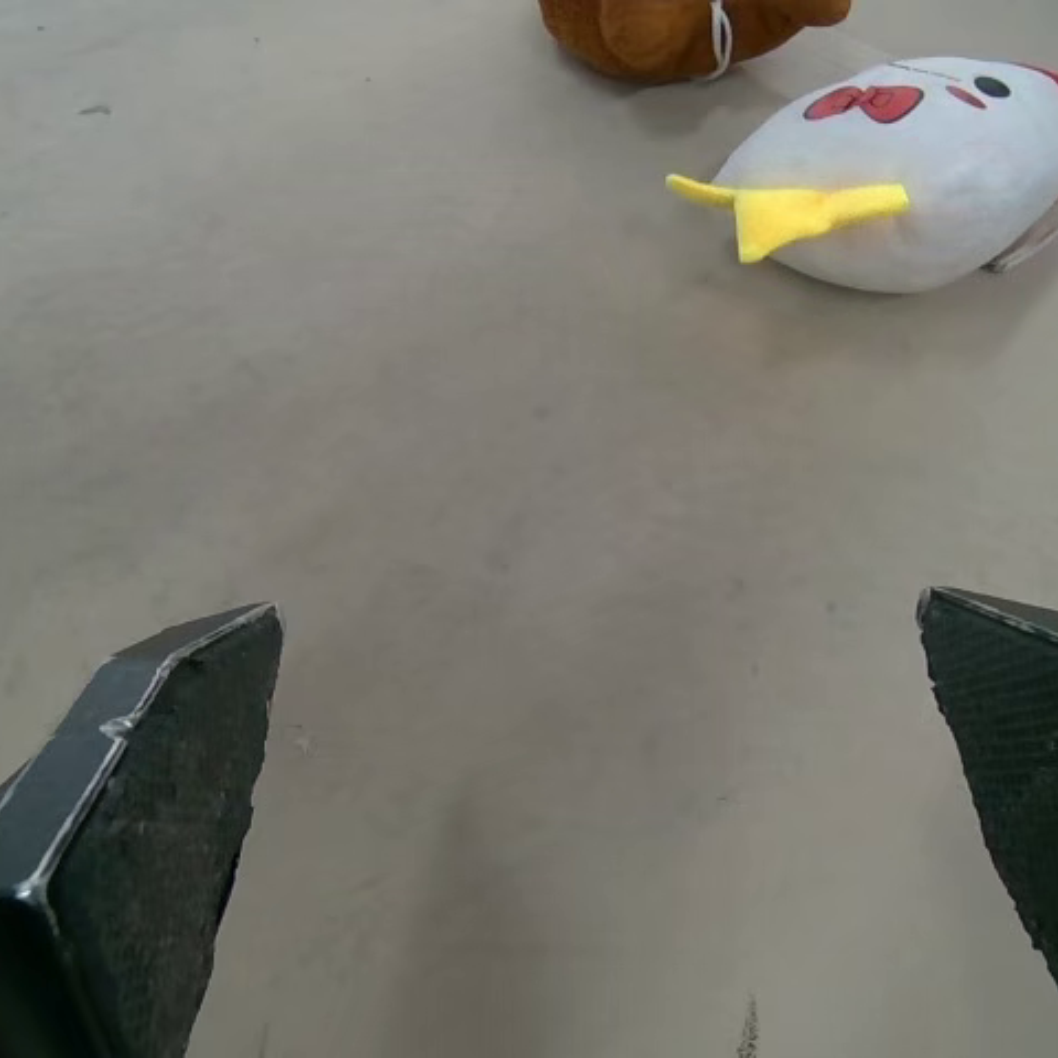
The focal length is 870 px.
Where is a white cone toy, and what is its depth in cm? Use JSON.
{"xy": [909, 173], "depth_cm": 19.4}
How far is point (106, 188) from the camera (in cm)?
22.7
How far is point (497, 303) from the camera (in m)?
0.21
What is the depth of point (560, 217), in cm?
23.7
